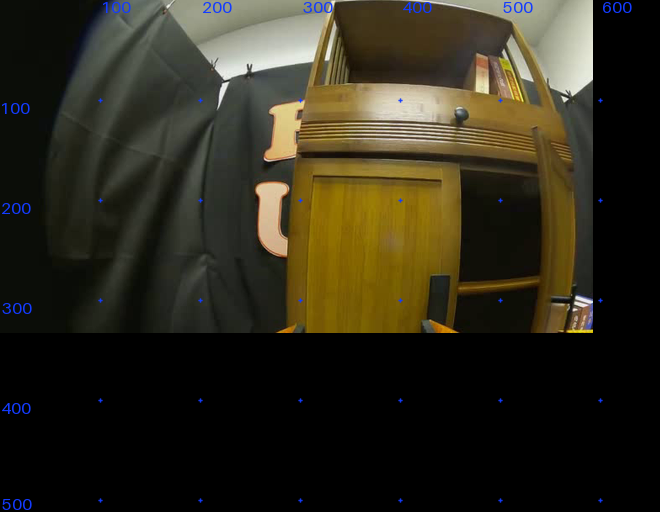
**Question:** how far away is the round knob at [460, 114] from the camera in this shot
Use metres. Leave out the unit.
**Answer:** 0.351

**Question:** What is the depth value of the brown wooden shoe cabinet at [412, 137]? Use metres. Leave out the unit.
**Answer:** 0.371

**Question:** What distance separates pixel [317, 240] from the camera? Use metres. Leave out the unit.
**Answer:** 0.370

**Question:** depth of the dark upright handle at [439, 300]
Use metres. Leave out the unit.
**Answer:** 0.266

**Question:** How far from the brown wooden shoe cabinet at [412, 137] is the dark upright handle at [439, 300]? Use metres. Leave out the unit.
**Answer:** 0.265

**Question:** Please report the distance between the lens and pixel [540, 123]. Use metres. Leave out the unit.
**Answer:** 0.332

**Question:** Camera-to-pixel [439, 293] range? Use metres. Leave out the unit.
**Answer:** 0.270

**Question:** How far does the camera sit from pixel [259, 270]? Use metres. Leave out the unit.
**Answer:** 1.012

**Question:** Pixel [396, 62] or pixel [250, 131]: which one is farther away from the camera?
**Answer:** pixel [250, 131]

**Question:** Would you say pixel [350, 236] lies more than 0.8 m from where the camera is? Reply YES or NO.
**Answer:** NO.

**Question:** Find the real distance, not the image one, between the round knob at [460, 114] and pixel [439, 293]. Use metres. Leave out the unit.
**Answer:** 0.301

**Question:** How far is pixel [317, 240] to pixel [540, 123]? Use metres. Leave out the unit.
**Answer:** 0.461

